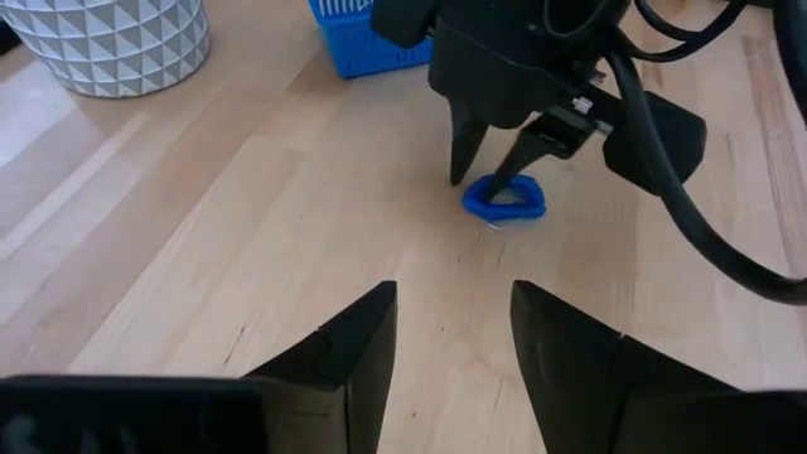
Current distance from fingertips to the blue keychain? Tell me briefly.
Estimated at 174 millimetres.

